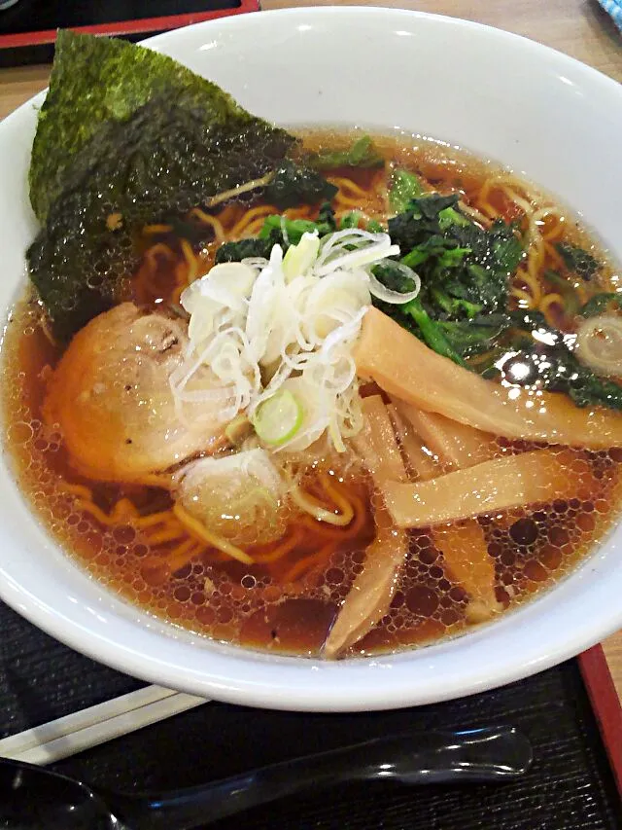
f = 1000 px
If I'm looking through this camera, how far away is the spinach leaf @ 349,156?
The depth is 37.7 cm.

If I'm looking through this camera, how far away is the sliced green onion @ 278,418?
The depth is 29.7 cm.

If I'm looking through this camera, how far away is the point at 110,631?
The depth is 24.1 cm.

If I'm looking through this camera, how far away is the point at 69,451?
The depth is 30.6 cm.

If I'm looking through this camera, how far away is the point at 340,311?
The depth is 30.3 cm.

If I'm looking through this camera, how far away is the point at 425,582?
The depth is 28.6 cm.

